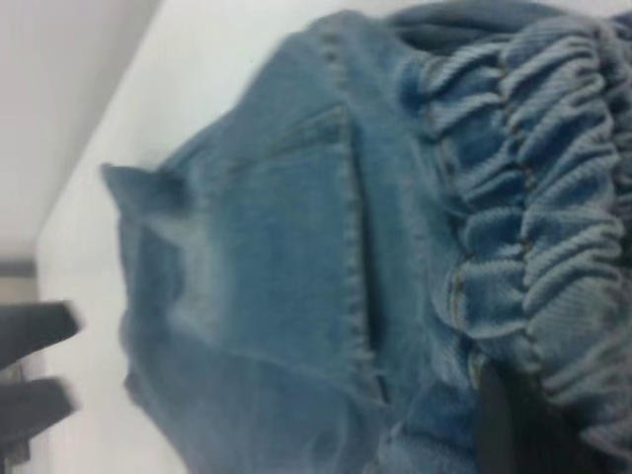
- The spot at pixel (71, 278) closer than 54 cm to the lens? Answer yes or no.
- no
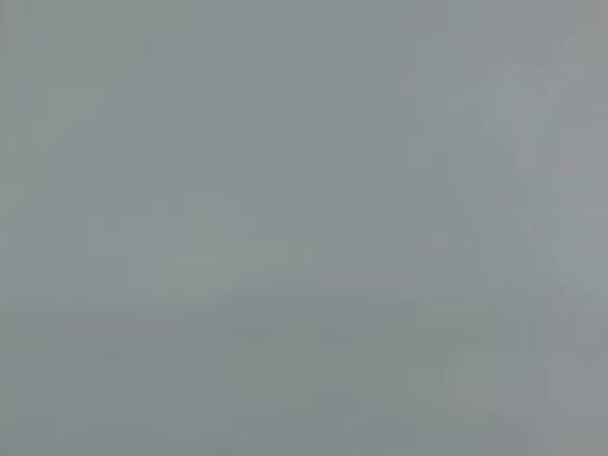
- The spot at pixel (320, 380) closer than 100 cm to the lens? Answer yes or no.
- yes
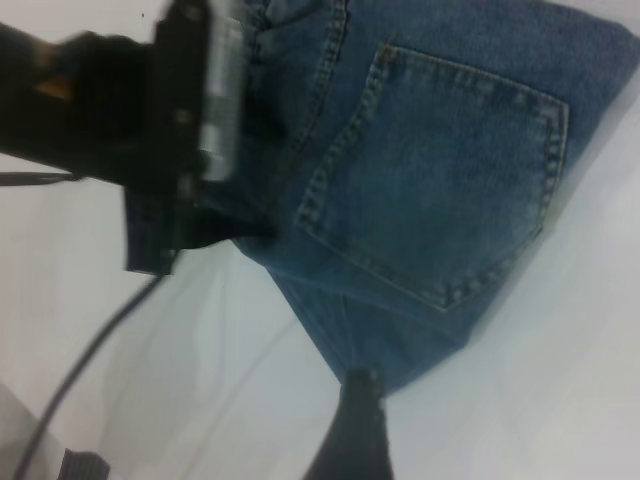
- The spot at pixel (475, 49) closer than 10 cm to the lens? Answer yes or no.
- no
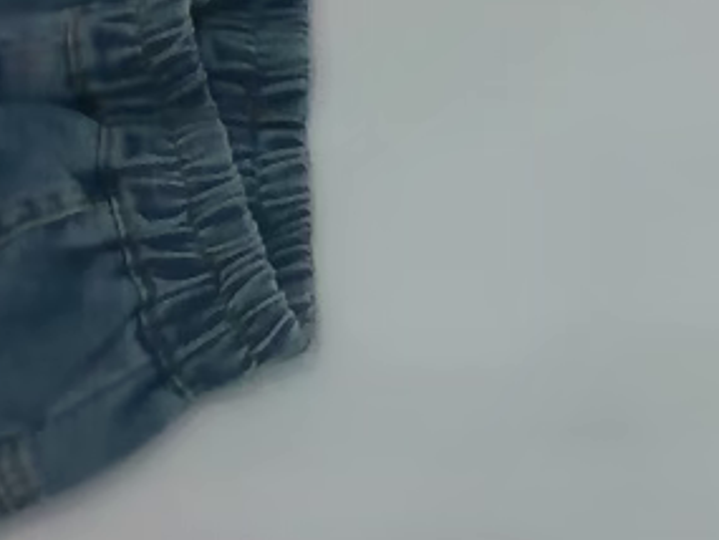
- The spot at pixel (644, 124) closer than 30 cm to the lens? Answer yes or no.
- no
